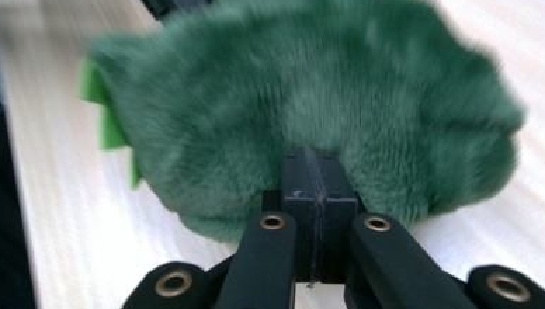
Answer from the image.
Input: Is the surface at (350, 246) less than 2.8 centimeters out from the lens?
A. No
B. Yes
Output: A
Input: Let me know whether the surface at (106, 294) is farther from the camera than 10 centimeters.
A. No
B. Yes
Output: B
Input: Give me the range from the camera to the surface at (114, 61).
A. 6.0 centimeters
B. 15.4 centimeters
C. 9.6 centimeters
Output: C
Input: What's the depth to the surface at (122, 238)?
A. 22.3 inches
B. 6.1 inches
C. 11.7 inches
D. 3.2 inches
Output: B
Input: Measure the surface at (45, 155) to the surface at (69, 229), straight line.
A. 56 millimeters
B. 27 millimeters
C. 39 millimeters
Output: A
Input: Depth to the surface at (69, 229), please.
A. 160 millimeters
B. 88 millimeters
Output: A
